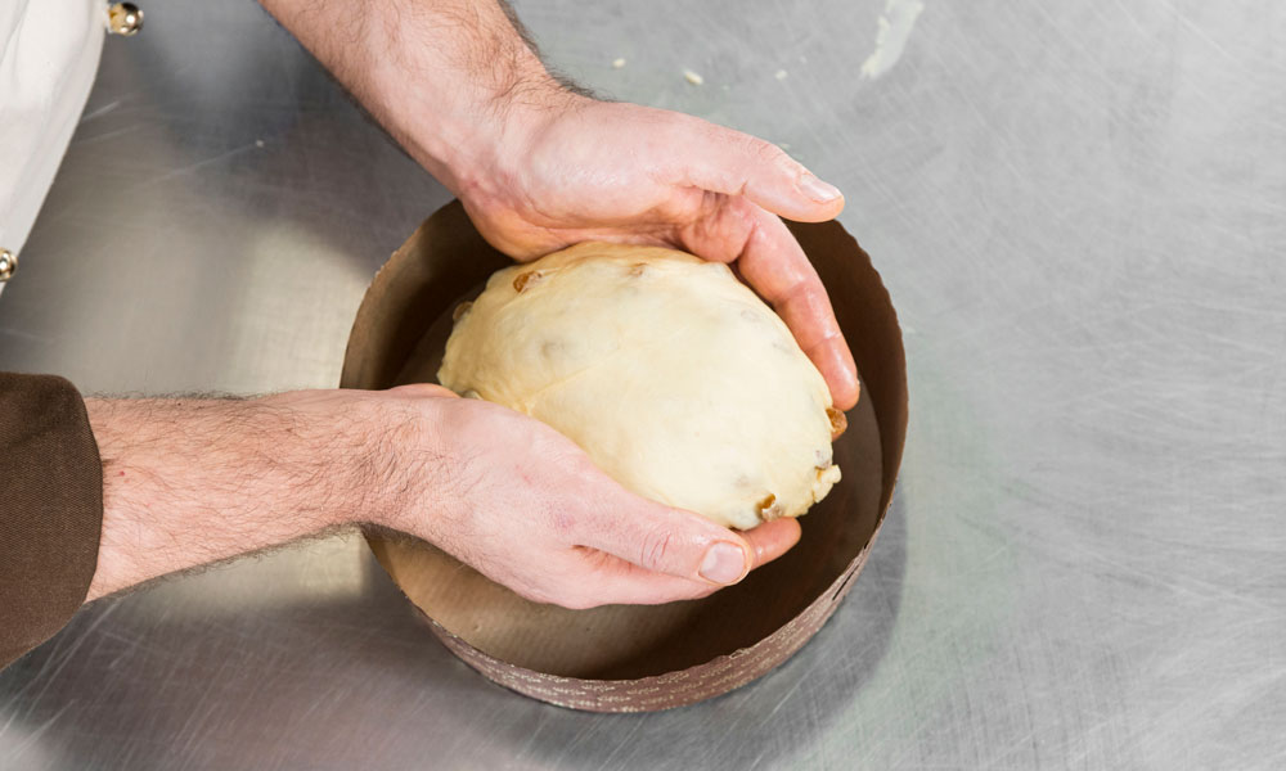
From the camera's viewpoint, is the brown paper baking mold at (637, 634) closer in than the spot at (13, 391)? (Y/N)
N
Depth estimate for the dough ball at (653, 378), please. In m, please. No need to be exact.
0.57m
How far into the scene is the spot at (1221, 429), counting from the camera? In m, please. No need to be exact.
0.64m
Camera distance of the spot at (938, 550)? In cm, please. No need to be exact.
62cm
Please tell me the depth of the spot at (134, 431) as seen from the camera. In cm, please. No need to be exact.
54cm
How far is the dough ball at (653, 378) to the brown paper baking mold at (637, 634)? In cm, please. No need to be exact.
11cm
